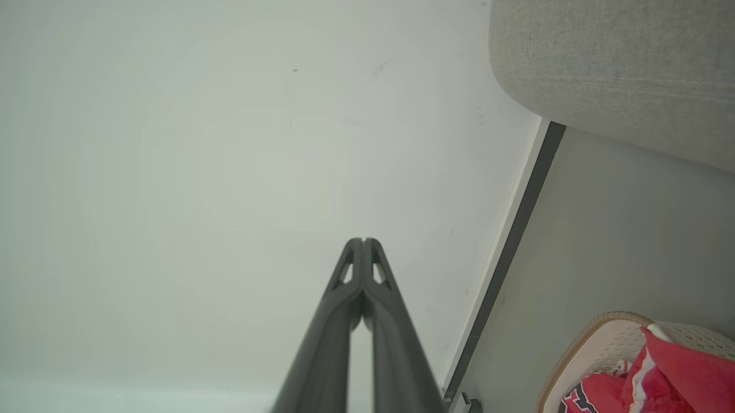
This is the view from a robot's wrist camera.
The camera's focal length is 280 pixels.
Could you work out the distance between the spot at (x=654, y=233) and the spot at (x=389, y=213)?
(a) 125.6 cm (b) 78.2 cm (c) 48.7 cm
c
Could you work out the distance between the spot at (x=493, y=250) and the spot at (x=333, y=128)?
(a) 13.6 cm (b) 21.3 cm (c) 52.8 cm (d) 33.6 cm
c
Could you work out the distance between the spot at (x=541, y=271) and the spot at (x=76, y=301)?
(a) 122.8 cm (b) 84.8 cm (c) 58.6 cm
a
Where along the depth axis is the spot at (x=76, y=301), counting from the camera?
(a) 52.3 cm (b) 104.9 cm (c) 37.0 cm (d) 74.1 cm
d
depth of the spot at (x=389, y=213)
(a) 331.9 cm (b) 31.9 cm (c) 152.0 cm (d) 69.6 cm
d
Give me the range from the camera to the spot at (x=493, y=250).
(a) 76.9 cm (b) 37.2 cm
a
